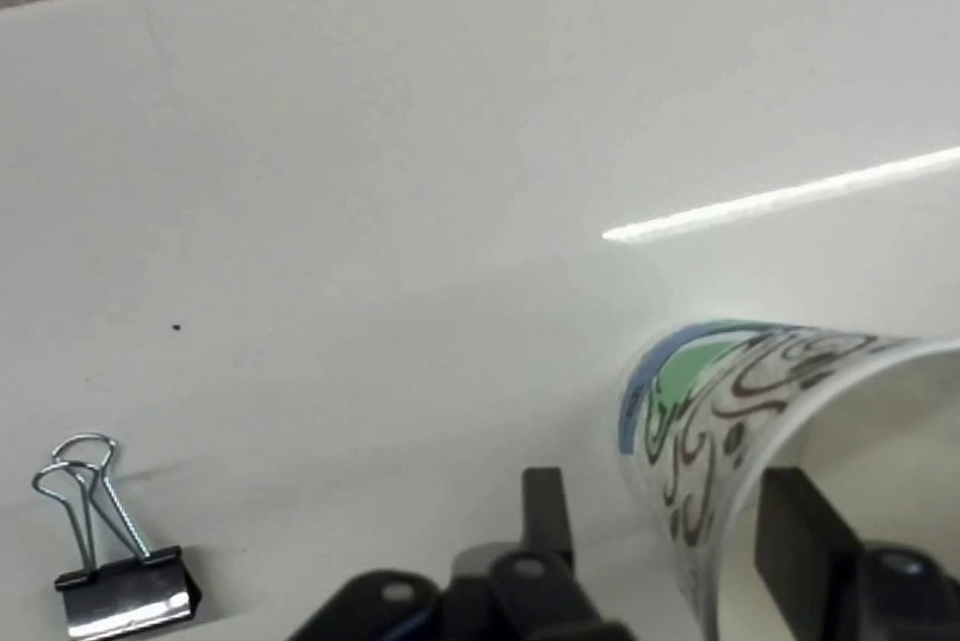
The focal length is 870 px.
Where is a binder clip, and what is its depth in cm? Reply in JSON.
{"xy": [136, 595], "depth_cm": 24.0}
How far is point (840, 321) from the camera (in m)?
0.261
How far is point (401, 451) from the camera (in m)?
0.251
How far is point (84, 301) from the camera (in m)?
0.227
